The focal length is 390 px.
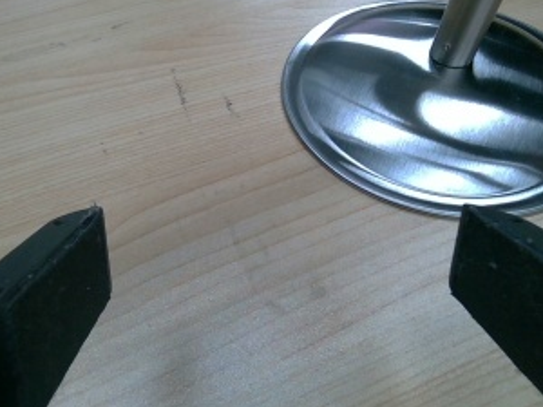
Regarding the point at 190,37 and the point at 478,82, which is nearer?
the point at 478,82

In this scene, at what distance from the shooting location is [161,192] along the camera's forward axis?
166 mm

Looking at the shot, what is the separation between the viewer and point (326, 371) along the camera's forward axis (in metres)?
0.128

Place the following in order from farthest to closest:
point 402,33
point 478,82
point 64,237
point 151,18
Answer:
point 151,18 > point 402,33 > point 478,82 > point 64,237

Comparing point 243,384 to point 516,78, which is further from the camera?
point 516,78

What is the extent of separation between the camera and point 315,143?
17.4cm

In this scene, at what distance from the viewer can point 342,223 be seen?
0.517ft

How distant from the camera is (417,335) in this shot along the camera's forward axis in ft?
0.441

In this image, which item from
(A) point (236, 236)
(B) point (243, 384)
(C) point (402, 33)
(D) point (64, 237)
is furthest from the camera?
(C) point (402, 33)

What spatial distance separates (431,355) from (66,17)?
267 millimetres

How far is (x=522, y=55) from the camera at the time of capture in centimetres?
20.0

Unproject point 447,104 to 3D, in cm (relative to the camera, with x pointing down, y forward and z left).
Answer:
(-4.5, 18.2, -7.8)

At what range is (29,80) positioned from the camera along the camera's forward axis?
0.672 ft

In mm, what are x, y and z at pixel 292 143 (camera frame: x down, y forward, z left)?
(-27, 180, -9)

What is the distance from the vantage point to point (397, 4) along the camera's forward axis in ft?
0.746

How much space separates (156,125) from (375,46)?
11.9 cm

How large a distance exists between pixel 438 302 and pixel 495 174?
61mm

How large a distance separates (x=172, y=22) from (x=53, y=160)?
0.371ft

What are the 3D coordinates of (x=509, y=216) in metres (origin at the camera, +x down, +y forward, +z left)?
(0.003, 0.089, -0.051)

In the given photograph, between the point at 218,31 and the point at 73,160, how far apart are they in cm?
11.2

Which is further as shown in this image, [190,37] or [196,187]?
[190,37]

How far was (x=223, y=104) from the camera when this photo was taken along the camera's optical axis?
194 millimetres

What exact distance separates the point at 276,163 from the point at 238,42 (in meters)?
0.089
